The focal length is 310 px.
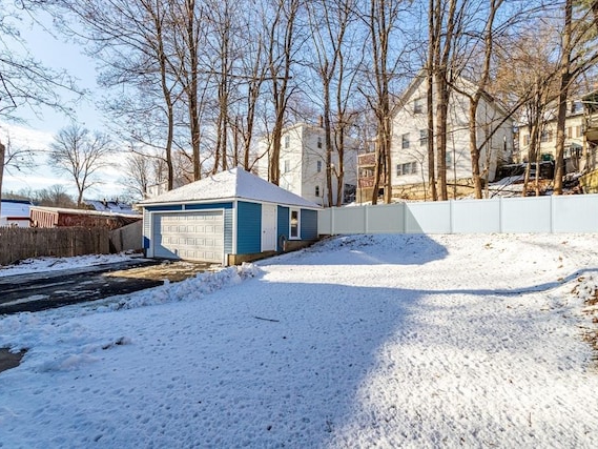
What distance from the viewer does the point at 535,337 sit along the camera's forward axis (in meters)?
3.85

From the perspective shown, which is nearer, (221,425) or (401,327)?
(221,425)

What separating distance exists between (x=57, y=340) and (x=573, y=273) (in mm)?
8955

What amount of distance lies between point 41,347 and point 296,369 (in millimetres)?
2870

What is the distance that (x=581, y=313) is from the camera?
4.55 meters

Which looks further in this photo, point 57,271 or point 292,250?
point 292,250

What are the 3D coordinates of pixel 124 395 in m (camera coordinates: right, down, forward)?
(-1.36, 1.34, 2.48)

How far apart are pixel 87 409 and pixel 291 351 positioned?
1807 millimetres

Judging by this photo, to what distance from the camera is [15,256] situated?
40.0 feet

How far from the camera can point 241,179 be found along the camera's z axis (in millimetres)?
13401

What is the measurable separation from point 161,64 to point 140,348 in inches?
628

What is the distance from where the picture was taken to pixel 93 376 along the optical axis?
280cm

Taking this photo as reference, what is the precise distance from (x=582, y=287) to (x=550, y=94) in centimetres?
1426

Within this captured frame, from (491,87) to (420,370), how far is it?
61.2 ft

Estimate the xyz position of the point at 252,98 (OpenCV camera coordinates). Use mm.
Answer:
(-2651, -7280, 18162)

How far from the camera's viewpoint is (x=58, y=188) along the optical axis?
48.1 m

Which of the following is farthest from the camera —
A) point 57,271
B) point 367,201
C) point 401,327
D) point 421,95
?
point 367,201

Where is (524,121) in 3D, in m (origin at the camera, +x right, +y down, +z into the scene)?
(17.25, -7.86, 23.61)

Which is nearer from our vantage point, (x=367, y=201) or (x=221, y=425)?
(x=221, y=425)

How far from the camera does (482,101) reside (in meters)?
22.7

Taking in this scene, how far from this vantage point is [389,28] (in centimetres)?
1630

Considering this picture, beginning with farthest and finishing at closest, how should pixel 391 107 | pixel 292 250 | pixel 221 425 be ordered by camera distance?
pixel 391 107
pixel 292 250
pixel 221 425

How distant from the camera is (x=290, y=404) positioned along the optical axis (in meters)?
2.42
